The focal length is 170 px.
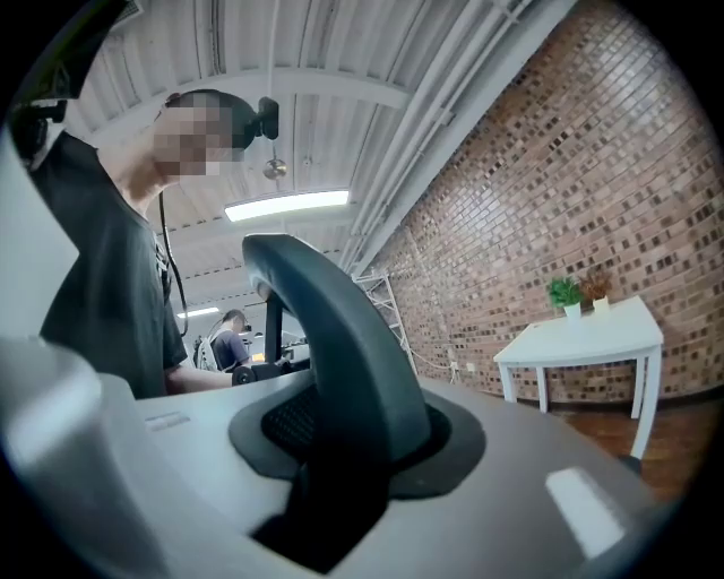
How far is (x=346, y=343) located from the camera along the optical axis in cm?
5.9
